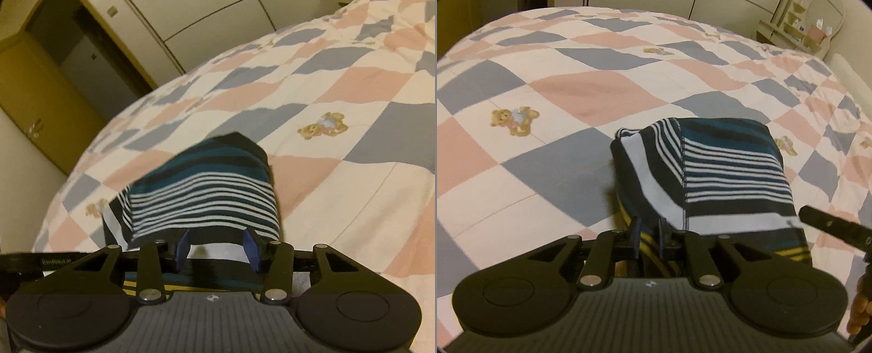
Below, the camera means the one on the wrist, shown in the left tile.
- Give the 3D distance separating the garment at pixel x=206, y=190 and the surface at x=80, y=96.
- I'd say 2.418 meters.
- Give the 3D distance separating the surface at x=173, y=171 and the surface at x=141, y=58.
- I'd say 1.849 meters.
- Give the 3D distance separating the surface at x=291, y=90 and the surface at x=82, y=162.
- I'd say 0.958 meters.
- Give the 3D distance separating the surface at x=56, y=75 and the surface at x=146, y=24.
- I'd say 1.154 meters.
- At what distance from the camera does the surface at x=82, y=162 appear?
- Looks like 0.887 meters.
